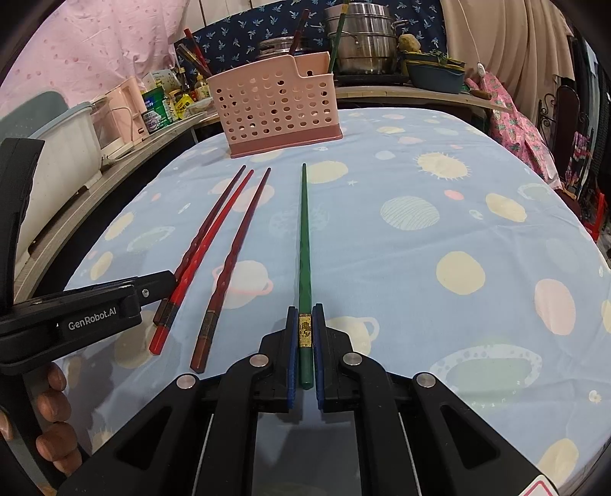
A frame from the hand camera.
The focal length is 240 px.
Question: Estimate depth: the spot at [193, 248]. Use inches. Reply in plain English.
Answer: The camera sees the spot at [193, 248] at a depth of 8 in.

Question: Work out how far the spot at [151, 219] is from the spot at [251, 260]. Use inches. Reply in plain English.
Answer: A straight line from the spot at [151, 219] to the spot at [251, 260] would be 8 in long.

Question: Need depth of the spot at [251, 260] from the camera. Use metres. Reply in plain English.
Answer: Seen from the camera, the spot at [251, 260] lies at a depth of 0.17 m.

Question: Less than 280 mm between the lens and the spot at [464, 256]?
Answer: Yes

